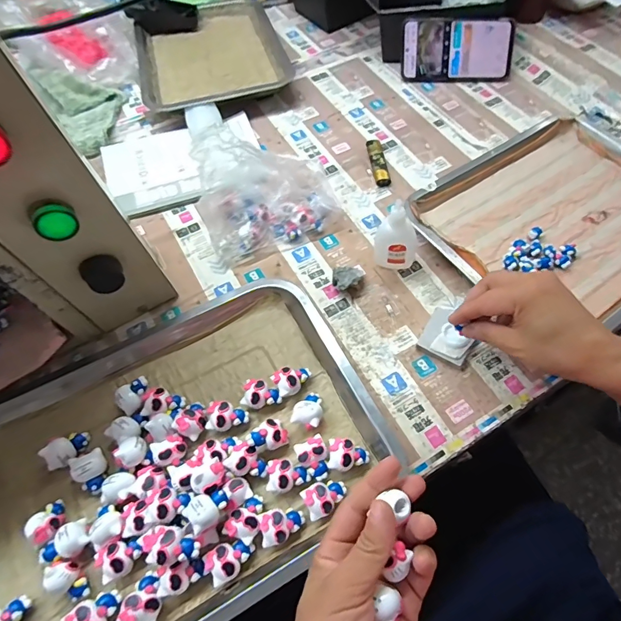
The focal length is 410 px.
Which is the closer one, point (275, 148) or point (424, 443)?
point (424, 443)

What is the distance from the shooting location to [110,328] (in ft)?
1.491

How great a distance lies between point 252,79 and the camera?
643 millimetres

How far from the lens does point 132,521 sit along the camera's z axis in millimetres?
338

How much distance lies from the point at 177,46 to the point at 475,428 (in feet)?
2.399

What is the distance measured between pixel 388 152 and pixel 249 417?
0.394m

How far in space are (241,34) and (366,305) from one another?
21.79 inches

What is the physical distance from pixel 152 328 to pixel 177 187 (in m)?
0.200

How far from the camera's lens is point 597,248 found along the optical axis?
0.437 metres

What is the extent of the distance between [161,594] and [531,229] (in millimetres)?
502

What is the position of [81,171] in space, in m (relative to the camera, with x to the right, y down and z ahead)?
(-0.162, -0.099, 0.335)

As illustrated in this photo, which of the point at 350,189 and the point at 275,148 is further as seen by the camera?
the point at 275,148

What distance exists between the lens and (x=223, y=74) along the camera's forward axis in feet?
2.152

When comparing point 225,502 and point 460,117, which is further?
point 460,117

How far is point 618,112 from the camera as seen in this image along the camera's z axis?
0.524 m

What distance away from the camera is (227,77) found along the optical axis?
25.54 inches

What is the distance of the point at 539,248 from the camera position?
0.435 meters

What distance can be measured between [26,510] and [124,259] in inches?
8.78

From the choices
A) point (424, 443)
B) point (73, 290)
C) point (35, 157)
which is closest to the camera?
point (35, 157)

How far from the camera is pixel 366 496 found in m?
0.263

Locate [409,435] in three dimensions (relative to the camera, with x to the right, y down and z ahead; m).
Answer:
(0.092, 0.114, 0.357)

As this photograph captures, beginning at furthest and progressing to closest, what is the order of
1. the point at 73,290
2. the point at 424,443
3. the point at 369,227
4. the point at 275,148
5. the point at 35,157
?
the point at 275,148
the point at 369,227
the point at 73,290
the point at 424,443
the point at 35,157

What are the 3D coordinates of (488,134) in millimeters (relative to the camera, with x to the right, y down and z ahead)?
(252, -245, 558)
